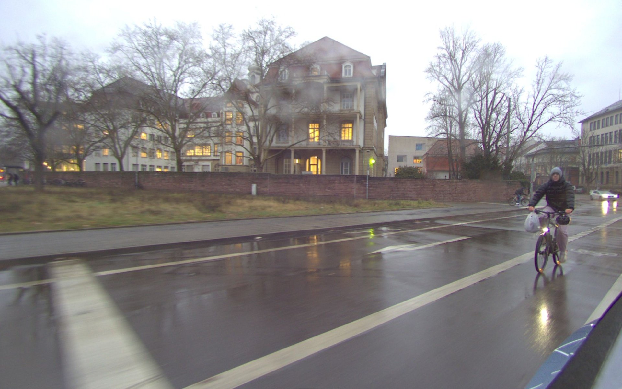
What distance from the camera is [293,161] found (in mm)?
44145

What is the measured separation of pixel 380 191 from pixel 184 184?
74.0 ft

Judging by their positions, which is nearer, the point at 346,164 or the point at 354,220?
the point at 354,220

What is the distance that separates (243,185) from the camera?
1388 inches

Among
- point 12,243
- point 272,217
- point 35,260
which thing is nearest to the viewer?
point 35,260

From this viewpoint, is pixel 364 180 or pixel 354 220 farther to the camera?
pixel 364 180

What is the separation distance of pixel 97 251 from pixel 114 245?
477 millimetres

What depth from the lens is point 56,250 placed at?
689 centimetres

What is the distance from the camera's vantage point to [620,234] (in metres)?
11.2

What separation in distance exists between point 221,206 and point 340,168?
3211cm

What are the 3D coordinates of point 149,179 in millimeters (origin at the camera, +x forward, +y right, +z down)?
(40236, -19730, -1367)

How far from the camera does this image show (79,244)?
24.2 feet

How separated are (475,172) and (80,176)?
53.0m

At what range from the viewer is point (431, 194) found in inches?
1271

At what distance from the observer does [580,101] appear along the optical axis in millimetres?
31001

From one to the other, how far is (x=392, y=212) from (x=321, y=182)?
51.7 ft

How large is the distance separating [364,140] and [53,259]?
40675mm

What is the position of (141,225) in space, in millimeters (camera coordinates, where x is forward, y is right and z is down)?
(10274, -5298, 1069)

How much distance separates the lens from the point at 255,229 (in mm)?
10361

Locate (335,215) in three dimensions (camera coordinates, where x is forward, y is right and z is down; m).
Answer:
(15.15, 1.35, 1.14)

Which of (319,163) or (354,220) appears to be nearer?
(354,220)

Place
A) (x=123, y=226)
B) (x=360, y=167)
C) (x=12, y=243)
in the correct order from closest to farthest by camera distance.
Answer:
(x=12, y=243), (x=123, y=226), (x=360, y=167)

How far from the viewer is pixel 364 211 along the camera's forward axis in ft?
55.7
